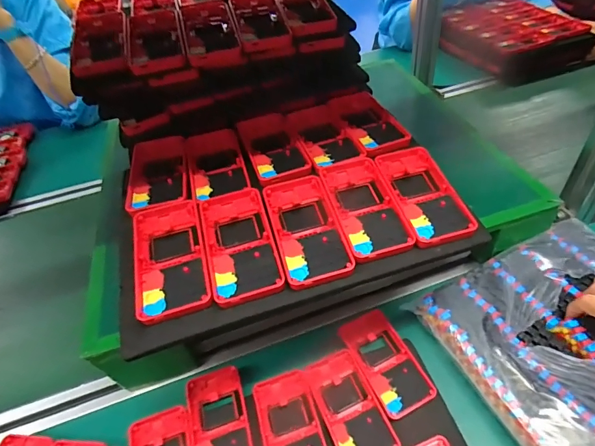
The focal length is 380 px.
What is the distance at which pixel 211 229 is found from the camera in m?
0.388

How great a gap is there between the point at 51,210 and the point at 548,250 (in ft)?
2.954

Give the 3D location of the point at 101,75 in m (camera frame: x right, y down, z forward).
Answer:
(-0.232, -0.175, 0.474)

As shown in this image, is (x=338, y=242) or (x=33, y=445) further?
(x=33, y=445)

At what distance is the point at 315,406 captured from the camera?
0.432 meters

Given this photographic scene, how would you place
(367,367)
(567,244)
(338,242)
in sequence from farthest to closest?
(567,244) > (367,367) > (338,242)

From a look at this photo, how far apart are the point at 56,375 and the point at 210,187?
2.033ft

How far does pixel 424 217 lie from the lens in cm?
37.3

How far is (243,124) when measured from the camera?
1.617ft

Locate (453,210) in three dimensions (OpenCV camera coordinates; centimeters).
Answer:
(15.7, -1.3, 37.4)

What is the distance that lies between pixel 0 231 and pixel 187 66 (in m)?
0.574

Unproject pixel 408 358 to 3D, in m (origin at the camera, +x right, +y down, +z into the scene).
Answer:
(0.134, 0.163, 0.452)

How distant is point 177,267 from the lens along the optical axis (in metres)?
0.359

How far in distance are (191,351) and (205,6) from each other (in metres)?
0.467

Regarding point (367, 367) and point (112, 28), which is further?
point (112, 28)

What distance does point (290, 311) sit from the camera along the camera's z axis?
0.550 m

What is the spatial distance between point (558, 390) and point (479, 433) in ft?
0.317

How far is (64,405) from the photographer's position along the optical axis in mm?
491

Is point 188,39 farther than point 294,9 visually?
No

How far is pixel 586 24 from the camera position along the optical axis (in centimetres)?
95.3

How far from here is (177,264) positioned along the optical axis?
1.195 ft

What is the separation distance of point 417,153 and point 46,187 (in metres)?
0.861

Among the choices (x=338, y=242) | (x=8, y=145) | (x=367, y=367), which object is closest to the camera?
(x=338, y=242)
